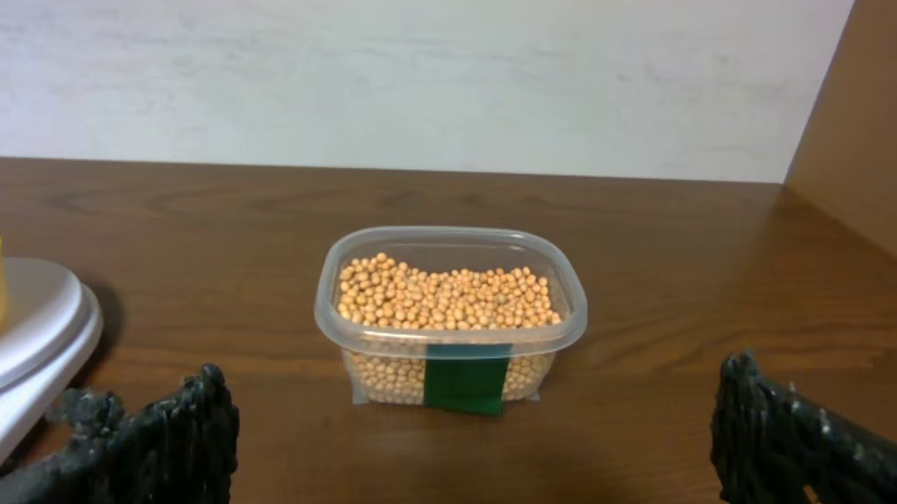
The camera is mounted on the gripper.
would 220 mm of forward travel leave the gripper short of the scale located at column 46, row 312
a) No b) Yes
Answer:
a
Estimate how much forward motion is left before the fingertips draw even with the green label.
a) 267 mm b) 148 mm
Answer:
b
What lateral offset do the fingertips have to make up to be aligned with the scale?
a) left by 254 mm b) right by 254 mm
Answer:
a
